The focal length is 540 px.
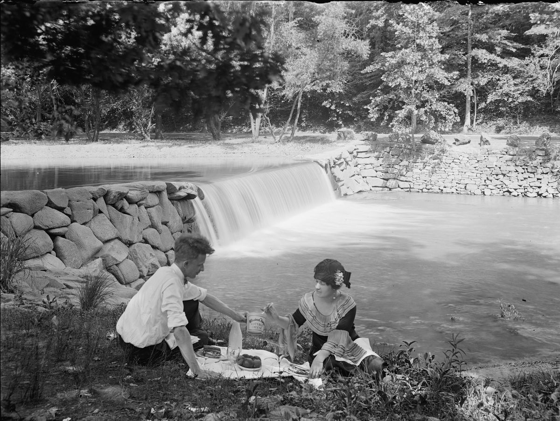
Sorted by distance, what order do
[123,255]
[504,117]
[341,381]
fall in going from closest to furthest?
[341,381]
[123,255]
[504,117]

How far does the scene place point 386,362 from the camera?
3715 mm

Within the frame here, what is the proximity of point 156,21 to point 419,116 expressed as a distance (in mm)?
17020

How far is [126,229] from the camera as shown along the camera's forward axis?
7.43 metres

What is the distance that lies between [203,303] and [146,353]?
0.51 metres

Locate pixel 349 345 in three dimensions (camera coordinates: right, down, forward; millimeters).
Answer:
(473, 910, 3686)

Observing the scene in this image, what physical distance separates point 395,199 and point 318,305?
13.1m

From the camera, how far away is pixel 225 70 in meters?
2.74

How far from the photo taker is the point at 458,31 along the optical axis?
746 inches

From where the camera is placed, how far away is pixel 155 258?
25.7 feet

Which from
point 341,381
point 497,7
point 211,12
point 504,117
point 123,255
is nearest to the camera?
point 211,12

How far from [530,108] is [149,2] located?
22.4 meters

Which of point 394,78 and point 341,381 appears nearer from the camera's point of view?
point 341,381

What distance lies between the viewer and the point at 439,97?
742 inches

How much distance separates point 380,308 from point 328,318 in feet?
10.1

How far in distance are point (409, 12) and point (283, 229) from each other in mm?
10194

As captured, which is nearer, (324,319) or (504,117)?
(324,319)

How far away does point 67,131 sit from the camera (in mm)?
3135

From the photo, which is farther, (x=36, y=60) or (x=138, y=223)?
(x=138, y=223)

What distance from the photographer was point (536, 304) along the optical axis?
6.84 metres

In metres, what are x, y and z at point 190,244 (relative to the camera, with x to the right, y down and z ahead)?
(-0.56, 0.21, 3.40)

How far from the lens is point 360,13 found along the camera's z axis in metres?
20.4

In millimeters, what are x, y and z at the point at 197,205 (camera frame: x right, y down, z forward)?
(-1426, -89, 9422)
